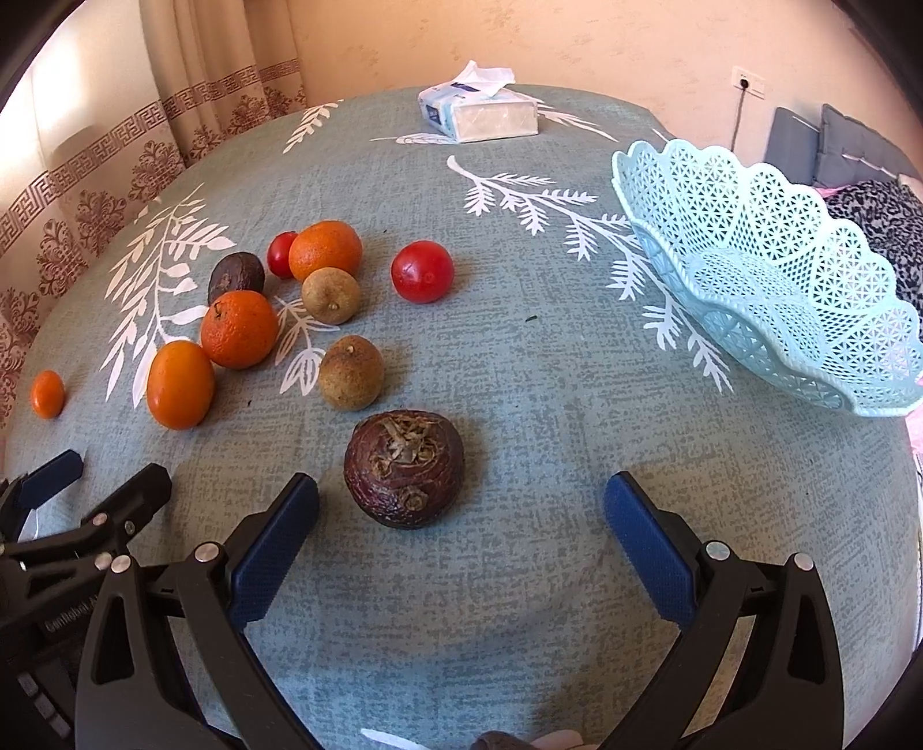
Input: the wrinkled dark fruit at (405, 459) how wide
Output: 0.036 metres
Input: Give me the depth of the light blue lattice basket at (719, 232).
Output: 0.177 metres
Input: Distance, the dark brown round fruit at (235, 272) to the light blue lattice basket at (719, 232)?
Output: 0.301 metres
